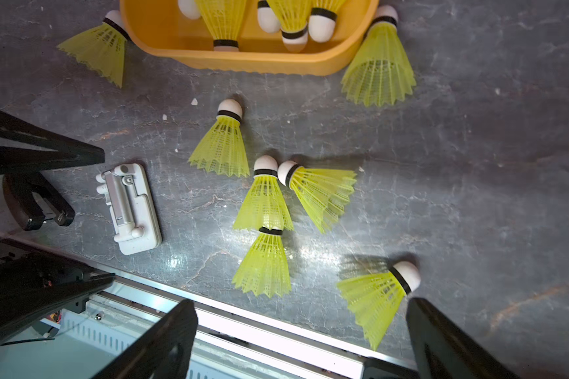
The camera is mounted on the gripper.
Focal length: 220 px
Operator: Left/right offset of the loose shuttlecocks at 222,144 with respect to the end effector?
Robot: 8.3 cm to the left
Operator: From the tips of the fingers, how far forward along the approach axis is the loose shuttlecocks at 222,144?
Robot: 16.0 cm
